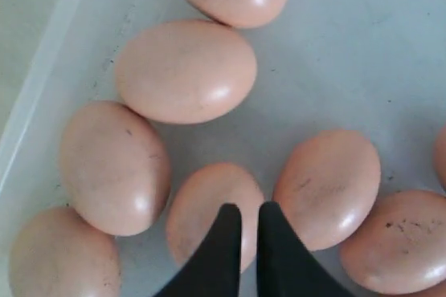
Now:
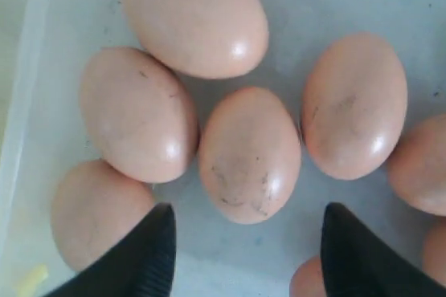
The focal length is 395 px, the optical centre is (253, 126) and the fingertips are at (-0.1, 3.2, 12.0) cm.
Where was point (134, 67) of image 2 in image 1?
[122, 124]
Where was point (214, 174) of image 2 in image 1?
[179, 233]
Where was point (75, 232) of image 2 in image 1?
[34, 280]
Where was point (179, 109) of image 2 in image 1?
[156, 170]
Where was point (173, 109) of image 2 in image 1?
[149, 169]
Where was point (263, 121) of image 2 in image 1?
[235, 193]
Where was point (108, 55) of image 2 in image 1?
[97, 109]
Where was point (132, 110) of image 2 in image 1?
[111, 165]
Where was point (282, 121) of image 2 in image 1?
[253, 196]
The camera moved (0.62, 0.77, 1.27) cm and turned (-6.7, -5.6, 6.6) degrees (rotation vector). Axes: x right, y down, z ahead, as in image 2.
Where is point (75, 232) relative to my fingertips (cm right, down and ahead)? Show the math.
Same point in image 1: (34, 280)
Lens distortion: small
Corrected for the turn = (34, 280) rotated by (6.7, 5.6, -6.6) degrees = (104, 243)
Parallax in x = 104 − 75 = 29 px
Pixels from centre = 104 − 253 = -149 px
Depth = (focal length × move right − pixels from centre × move ahead) ÷ parallax = (395 × 0.62 − (-149) × 1.27) ÷ 29 = (244.9 − (-189.23)) ÷ 29 = 434.13 ÷ 29 = 15.0 cm
Right of the camera = (x − centre x) × depth ÷ focal length = (75 − 253) × 15.0 ÷ 395 = -6.8 cm
Down from the camera = (y − centre y) × depth ÷ focal length = (232 − 126) × 15.0 ÷ 395 = 4.0 cm
Offset = (right, down, depth) − fingertips = (-6.8, 4.0, 15.0) − (-0.1, 3.2, 12.0) = (-6.7, 0.8, 3.0) cm
Is that point where the fingertips would close? no
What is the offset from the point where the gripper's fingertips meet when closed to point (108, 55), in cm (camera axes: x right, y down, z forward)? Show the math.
Same point in image 1: (97, 109)
Lens distortion: small
Corrected for the turn = (97, 109) rotated by (6.7, 5.6, -6.6) degrees = (135, 79)
Parallax in x = 135 − 108 = 27 px
Pixels from centre = 135 − 253 = -118 px
Depth = (focal length × move right − pixels from centre × move ahead) ÷ parallax = (395 × 0.62 − (-118) × 1.27) ÷ 27 = (244.9 − (-149.86)) ÷ 27 = 394.76 ÷ 27 = 14.6 cm
Right of the camera = (x − centre x) × depth ÷ focal length = (108 − 253) × 14.6 ÷ 395 = -5.4 cm
Down from the camera = (y − centre y) × depth ÷ focal length = (55 − 126) × 14.6 ÷ 395 = -2.6 cm
Offset = (right, down, depth) − fingertips = (-5.4, -2.6, 14.6) − (-0.1, 3.2, 12.0) = (-5.3, -5.8, 2.6) cm
Is that point where the fingertips would close? no
